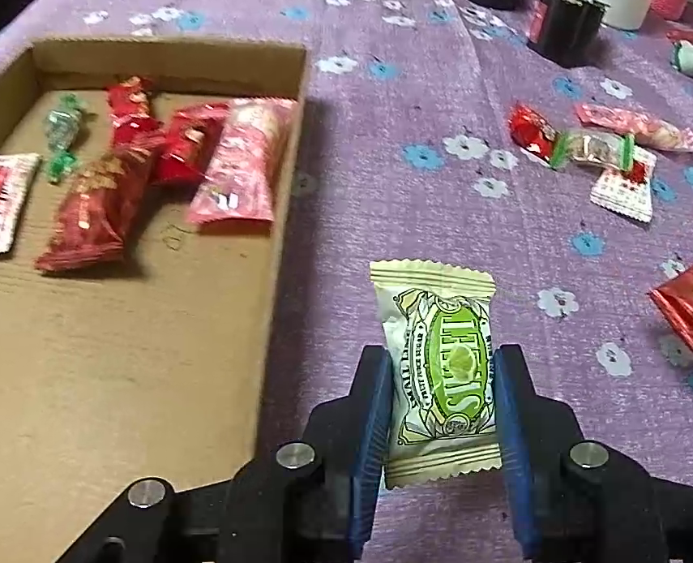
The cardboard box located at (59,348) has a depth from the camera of 0.179m.
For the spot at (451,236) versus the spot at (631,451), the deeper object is the spot at (451,236).
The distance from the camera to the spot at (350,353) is 0.195m.
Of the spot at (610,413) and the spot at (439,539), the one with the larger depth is the spot at (610,413).
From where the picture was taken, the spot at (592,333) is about 0.206m away.
